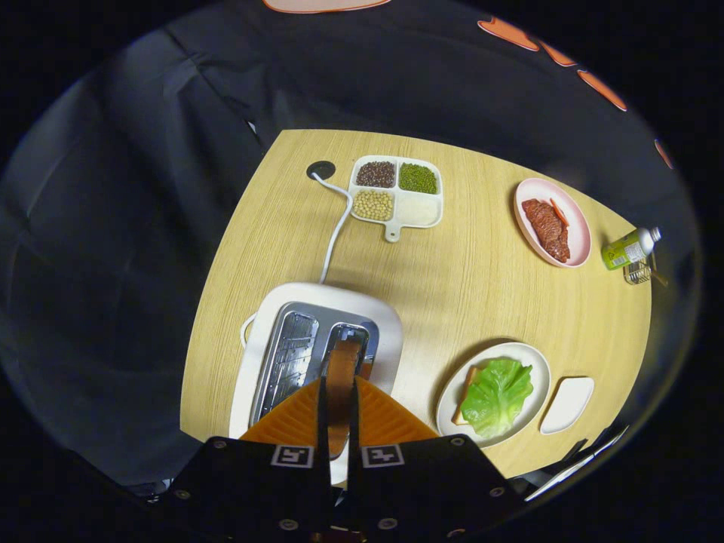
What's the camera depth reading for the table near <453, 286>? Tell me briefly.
35.6 cm.
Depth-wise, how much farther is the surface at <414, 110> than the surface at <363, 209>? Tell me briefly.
The surface at <414, 110> sits 10.3 cm further back.
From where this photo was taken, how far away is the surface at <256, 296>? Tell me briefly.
36.2 cm, roughly.
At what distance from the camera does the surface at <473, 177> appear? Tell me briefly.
Looks like 43.1 cm.
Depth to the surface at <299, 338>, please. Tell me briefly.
Depth: 18.8 cm.
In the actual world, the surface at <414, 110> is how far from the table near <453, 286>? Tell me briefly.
Around 51.6 cm.
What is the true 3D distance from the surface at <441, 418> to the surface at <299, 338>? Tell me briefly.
About 25.9 cm.
